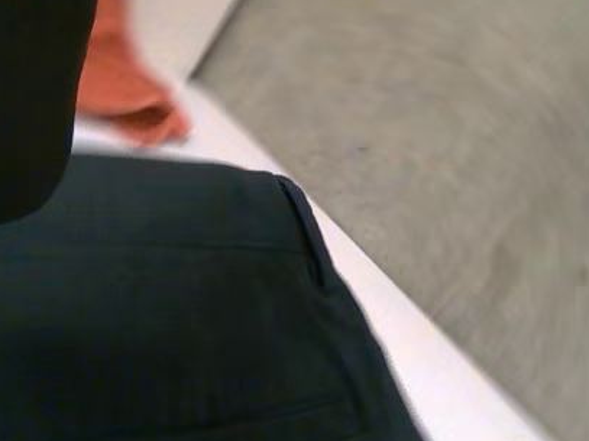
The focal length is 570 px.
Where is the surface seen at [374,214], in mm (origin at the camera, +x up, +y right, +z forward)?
(8, 103, 731)

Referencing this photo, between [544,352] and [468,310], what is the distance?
0.300 feet

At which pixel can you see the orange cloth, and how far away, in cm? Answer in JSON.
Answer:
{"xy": [125, 84], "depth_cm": 61.8}

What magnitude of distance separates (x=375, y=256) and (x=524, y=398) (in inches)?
9.21

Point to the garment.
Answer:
[138,360]

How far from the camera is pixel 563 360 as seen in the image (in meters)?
0.576

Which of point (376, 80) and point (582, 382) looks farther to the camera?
point (376, 80)

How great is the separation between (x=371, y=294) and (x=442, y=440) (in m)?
0.197

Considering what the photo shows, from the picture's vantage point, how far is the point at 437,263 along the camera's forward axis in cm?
67.2

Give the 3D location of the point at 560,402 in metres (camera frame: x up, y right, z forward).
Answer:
(-0.184, 0.270, 0.575)

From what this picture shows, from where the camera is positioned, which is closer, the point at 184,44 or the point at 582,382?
the point at 582,382

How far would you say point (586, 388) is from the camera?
22.08 inches

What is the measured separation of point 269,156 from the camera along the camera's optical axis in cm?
85.0

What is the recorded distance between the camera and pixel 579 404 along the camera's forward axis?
56.4 centimetres

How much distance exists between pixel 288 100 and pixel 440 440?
0.537 meters

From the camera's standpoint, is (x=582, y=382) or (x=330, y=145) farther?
(x=330, y=145)

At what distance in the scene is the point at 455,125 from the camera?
67.0 centimetres

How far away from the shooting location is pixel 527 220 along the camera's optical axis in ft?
1.997

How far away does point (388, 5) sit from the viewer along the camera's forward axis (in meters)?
0.744
